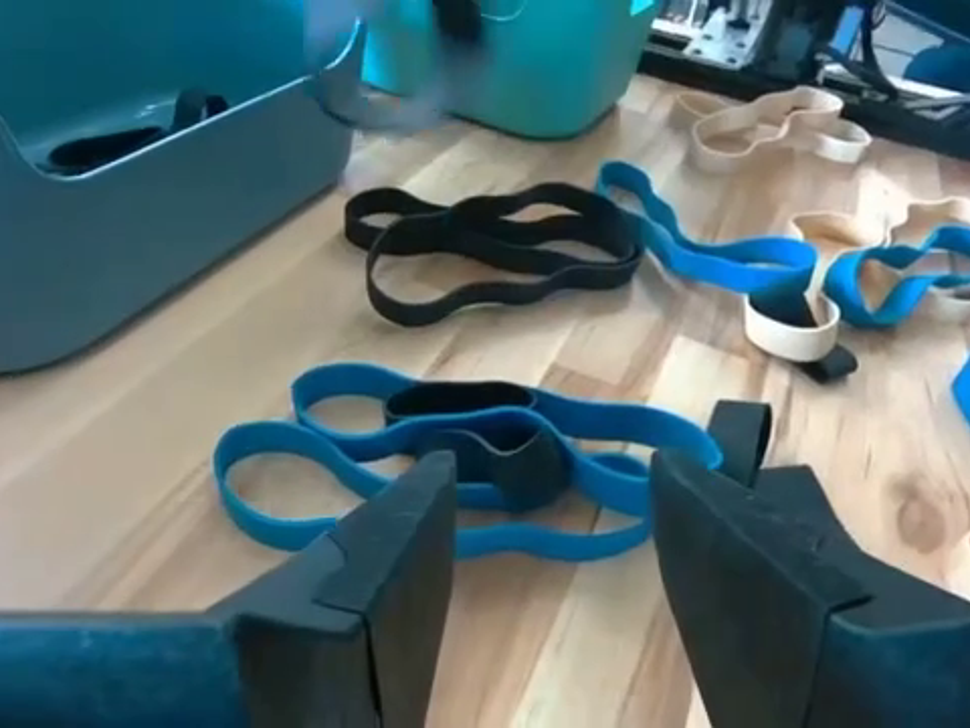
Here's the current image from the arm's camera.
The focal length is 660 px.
Suppose a fan blew on the slate basket at x=15, y=249 from the side that faces away from the centre of the picture. Which way would it get pushed, right or left? right
In a top-bottom mirrored copy of this photo, which side shows the slate basket at x=15, y=249, right or left? left
